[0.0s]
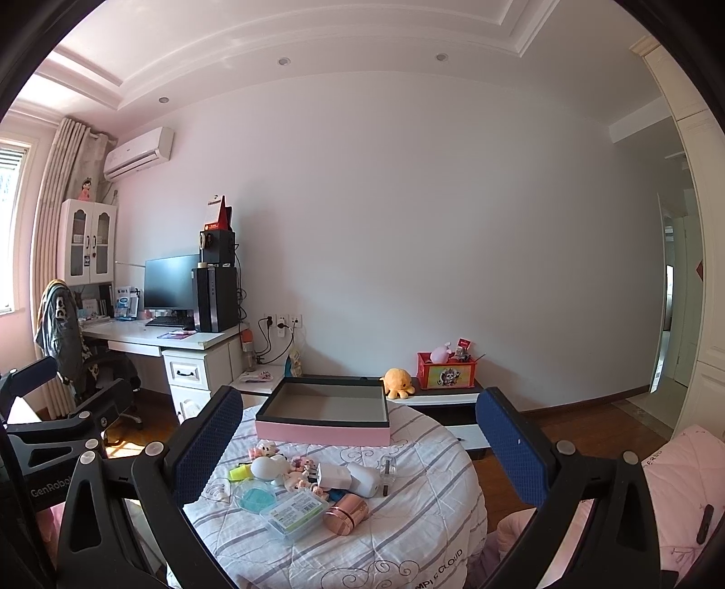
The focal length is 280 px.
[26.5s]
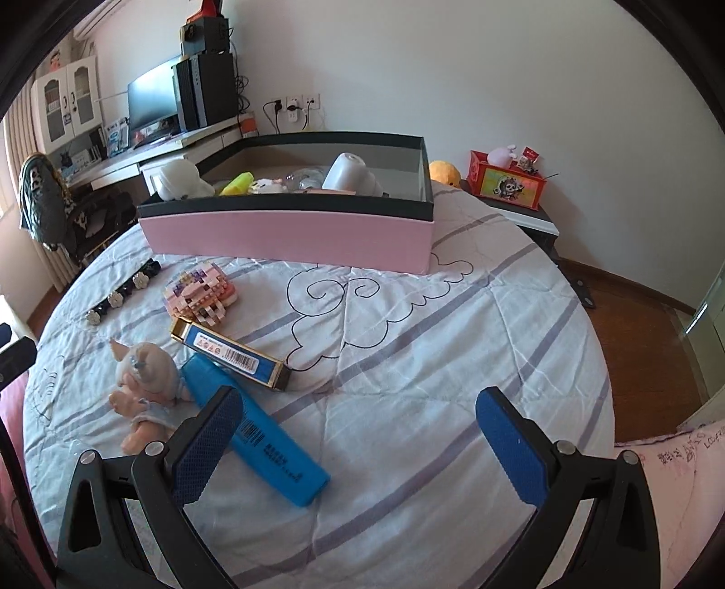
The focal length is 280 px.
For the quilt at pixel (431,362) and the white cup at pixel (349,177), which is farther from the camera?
the white cup
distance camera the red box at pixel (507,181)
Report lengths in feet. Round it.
roughly 3 feet
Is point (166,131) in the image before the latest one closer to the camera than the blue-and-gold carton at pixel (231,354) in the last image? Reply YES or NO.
NO
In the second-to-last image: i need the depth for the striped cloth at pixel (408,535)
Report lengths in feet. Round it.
roughly 1 foot
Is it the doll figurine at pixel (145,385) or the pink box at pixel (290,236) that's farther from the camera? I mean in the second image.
the pink box
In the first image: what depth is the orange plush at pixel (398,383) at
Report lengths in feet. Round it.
roughly 5 feet
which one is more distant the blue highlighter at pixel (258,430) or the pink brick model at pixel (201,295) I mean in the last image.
the pink brick model
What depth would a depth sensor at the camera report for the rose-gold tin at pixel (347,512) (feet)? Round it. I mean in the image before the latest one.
roughly 1 foot
